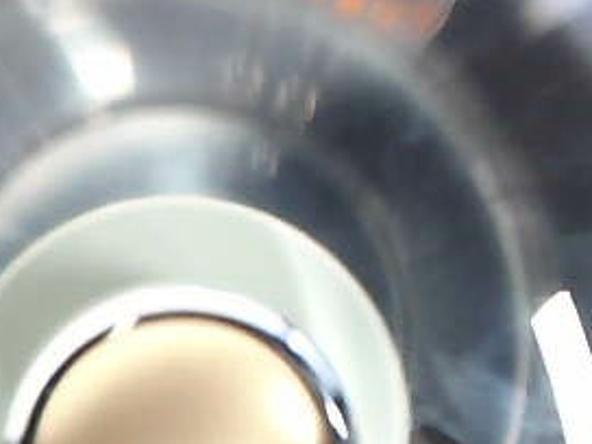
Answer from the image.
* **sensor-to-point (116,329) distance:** 12.5cm.
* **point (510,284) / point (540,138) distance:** 5.8cm.
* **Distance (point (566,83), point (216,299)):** 11.5cm.
